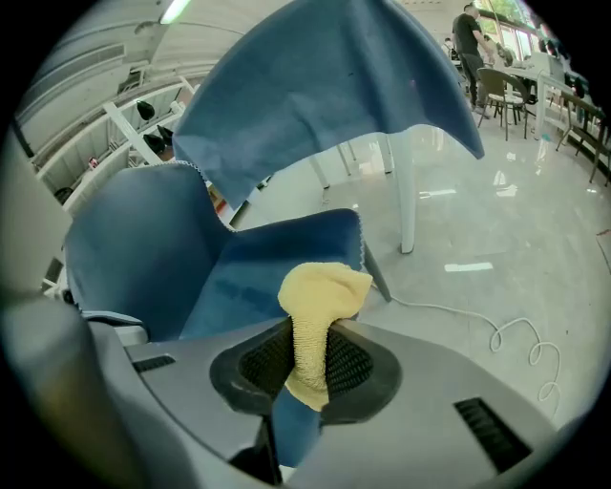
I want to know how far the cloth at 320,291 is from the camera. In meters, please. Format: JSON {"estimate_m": 0.104}
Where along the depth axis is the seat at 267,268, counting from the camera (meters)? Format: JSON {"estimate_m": 0.241}
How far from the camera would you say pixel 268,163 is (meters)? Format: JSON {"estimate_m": 0.367}
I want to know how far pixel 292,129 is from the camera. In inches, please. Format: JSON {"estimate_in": 10.9}
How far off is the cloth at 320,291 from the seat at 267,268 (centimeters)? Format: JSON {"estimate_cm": 15.9}
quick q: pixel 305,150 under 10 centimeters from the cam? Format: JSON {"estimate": false}
